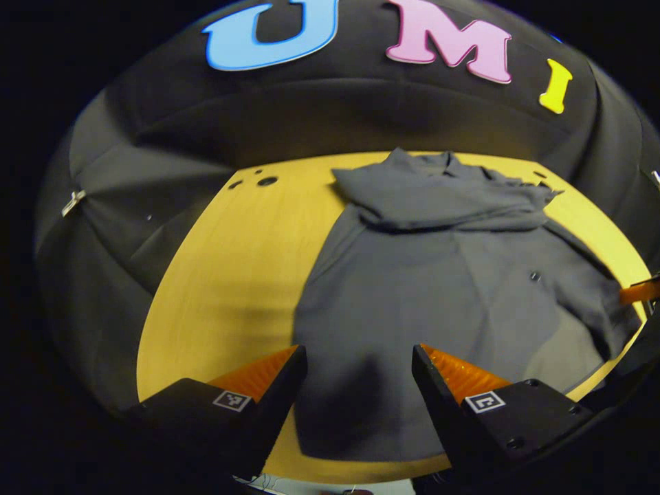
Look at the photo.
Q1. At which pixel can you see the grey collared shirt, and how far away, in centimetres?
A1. (444,276), 22.6 cm

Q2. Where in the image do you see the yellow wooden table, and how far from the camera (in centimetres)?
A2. (224,276), 29.1 cm

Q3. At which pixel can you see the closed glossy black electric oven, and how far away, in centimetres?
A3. Closed glossy black electric oven not found

